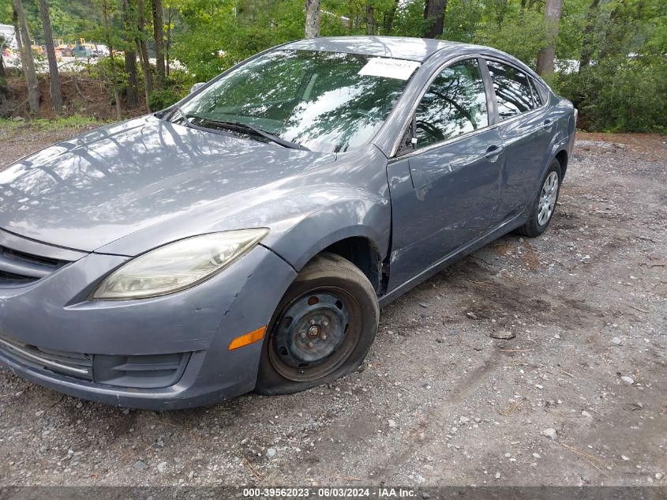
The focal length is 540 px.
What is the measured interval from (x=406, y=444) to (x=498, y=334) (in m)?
1.26

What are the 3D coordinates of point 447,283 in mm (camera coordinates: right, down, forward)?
(864, 250, 4062)

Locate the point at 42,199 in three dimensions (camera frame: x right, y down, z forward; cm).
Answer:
(-134, -23, 247)

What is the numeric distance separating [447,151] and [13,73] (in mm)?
22213

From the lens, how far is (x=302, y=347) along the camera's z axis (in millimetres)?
2621

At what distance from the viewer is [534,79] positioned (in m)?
4.59

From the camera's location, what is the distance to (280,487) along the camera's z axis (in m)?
2.17

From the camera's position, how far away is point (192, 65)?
1443cm

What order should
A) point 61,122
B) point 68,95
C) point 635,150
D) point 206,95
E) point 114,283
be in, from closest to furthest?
point 114,283
point 206,95
point 635,150
point 61,122
point 68,95

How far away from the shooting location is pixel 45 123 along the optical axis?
419 inches

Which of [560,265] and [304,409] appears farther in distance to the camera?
[560,265]

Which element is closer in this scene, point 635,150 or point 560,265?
point 560,265

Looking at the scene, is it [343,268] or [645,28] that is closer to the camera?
[343,268]

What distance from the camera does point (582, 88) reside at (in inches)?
435

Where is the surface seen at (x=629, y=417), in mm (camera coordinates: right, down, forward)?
(1494, 844, 2717)

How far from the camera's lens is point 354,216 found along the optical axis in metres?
2.62

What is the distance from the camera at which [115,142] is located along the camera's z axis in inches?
120

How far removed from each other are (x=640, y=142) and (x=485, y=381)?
331 inches

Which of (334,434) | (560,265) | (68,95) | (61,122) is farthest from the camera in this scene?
(68,95)

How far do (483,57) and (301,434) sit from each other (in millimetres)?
2913

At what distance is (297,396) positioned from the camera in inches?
106

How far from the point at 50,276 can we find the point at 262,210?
0.88 meters

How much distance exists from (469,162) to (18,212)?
2.52 m
